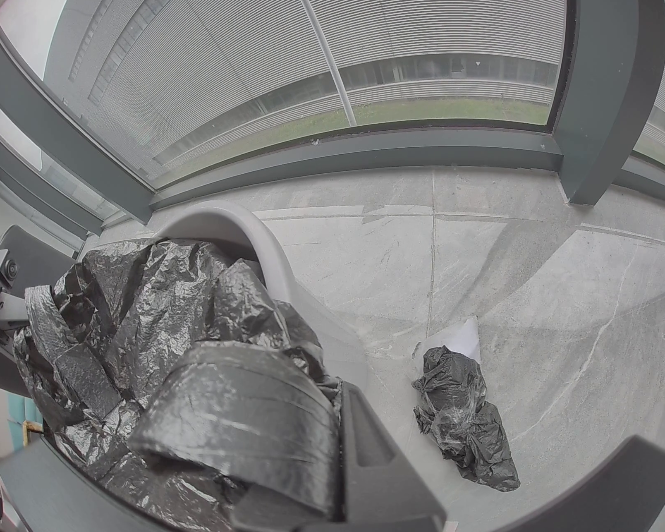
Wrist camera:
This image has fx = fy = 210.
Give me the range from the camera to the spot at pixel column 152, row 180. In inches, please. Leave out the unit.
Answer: 28.6
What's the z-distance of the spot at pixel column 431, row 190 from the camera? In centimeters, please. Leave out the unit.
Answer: 36.0
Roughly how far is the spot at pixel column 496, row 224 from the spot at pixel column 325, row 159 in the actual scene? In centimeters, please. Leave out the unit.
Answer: 35.5
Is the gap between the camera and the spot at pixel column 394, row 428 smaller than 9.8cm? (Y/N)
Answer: N
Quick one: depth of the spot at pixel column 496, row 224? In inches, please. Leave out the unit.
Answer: 11.5
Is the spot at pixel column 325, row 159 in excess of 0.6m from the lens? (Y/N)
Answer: N
